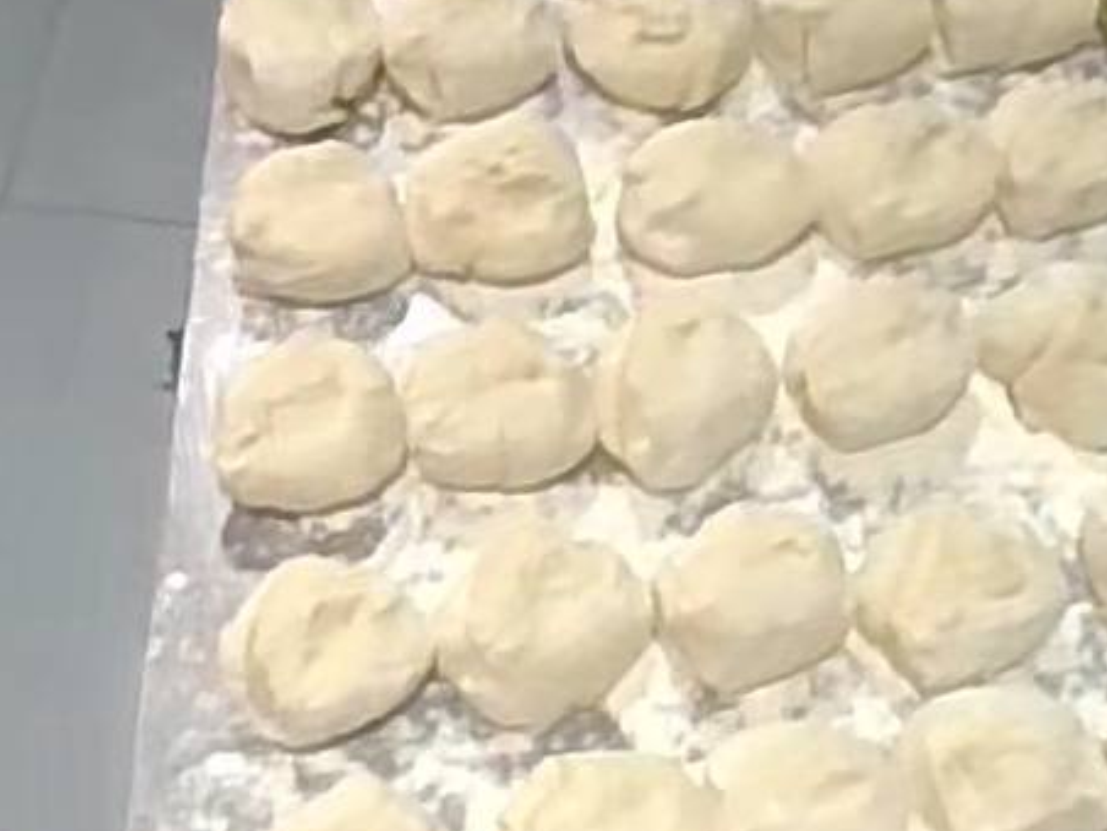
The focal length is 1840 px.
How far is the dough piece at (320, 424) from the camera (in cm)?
52.6
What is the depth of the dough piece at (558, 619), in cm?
49.7
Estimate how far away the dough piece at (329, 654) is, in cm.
50.5
